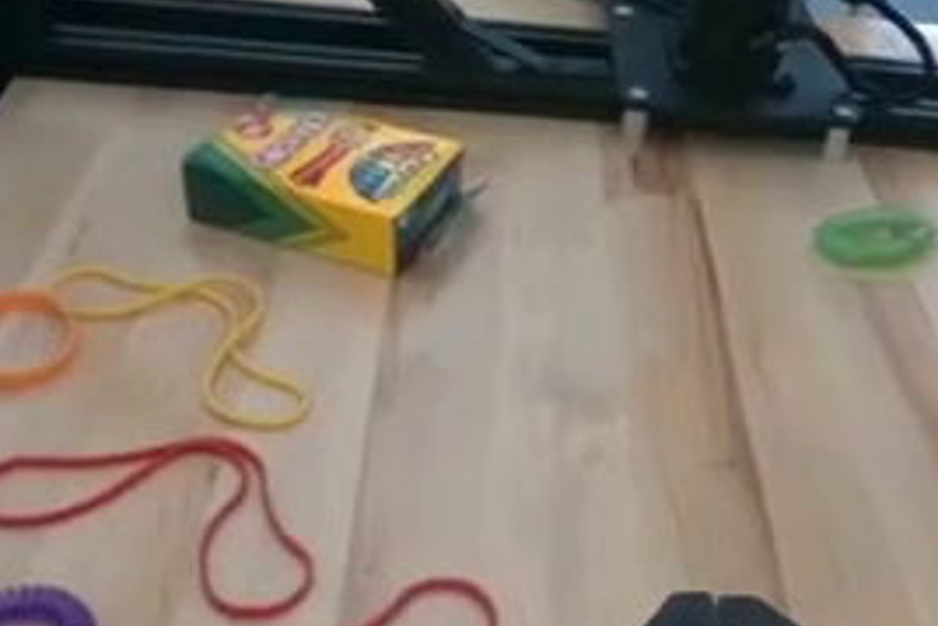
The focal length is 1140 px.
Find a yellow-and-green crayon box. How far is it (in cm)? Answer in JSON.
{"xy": [327, 180], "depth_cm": 46.7}
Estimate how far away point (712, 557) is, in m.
0.373
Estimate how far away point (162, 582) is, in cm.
33.8
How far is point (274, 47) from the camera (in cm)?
57.7
